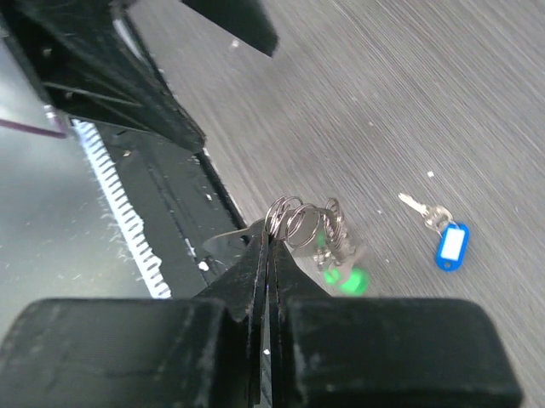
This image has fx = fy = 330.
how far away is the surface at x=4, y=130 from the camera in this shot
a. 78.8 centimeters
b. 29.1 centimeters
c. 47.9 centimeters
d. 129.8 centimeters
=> c.
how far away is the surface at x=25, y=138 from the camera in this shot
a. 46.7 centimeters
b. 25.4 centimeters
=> a.
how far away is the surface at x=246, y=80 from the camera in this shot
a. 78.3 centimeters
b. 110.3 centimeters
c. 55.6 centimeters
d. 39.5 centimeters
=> d.
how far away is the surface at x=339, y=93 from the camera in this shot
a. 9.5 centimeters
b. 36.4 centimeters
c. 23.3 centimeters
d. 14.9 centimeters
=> b.
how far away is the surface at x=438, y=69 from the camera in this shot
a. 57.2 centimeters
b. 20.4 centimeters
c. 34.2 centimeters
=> c.
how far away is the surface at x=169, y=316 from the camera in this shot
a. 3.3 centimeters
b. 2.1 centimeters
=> a.
